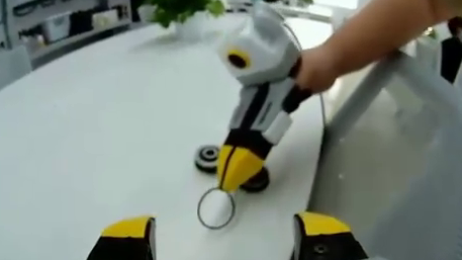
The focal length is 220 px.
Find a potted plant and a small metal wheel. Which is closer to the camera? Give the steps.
Potted plant: pixel (183, 1), depth ≈ 76.5 cm
Small metal wheel: pixel (207, 153), depth ≈ 28.7 cm
Comparison: 28.7 < 76.5
Closer to the camera: small metal wheel
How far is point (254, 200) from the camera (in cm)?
24.3
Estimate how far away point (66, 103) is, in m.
0.448
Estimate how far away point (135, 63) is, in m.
0.665
